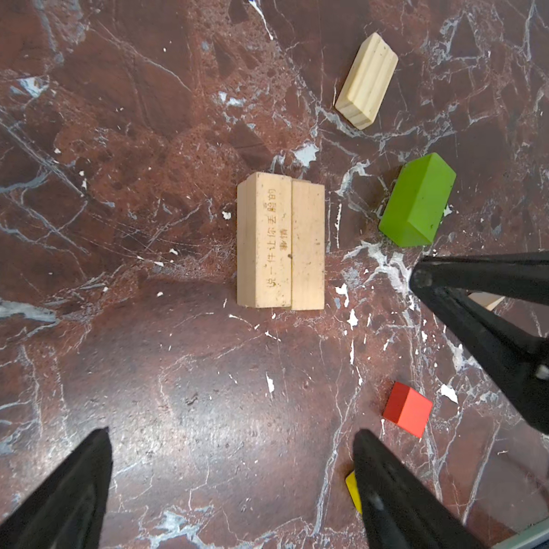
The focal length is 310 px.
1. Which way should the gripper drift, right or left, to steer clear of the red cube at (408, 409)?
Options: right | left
left
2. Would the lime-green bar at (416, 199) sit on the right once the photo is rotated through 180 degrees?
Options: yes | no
no
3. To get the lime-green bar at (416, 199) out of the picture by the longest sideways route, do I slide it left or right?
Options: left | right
left
